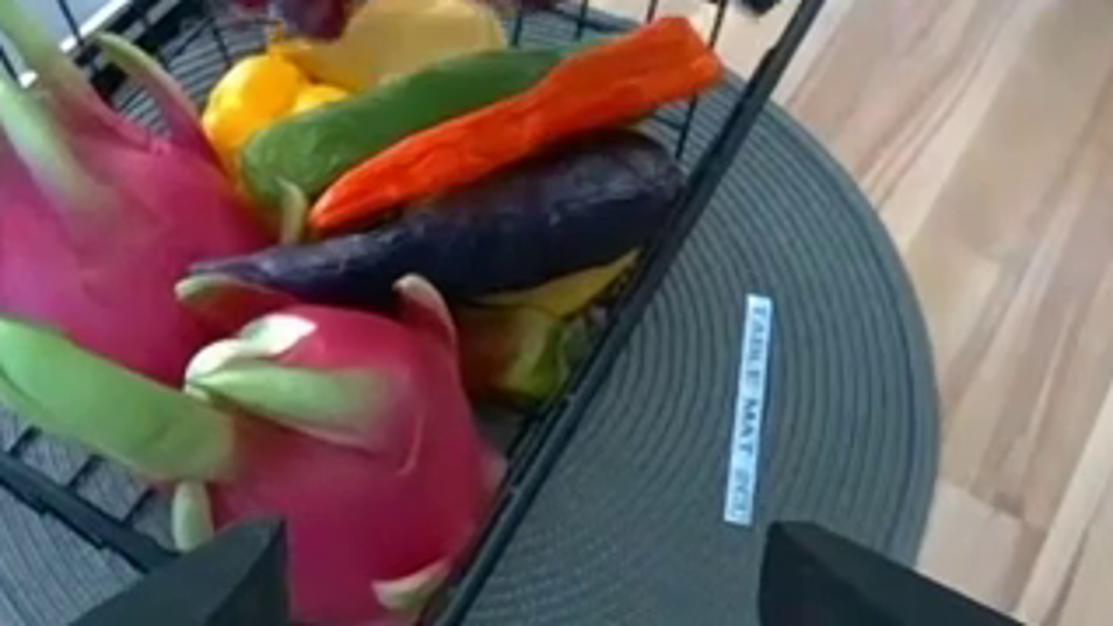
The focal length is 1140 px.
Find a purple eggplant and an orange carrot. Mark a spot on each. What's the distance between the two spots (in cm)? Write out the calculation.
Purple eggplant: pixel (439, 246), depth ≈ 33.2 cm
Orange carrot: pixel (523, 110), depth ≈ 35.2 cm
Gap across the image ≈ 5.2 cm
Depth gap = 35.2 - 33.2 = 2.0 cm
Total distance = √(gap across the image² + depth gap²) = √(5.2² + 2.0²) = 5.6 cm
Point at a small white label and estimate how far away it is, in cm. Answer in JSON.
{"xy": [750, 410], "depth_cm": 40.7}
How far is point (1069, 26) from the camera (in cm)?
51.3
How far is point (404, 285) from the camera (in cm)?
31.0
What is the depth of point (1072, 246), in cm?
44.8
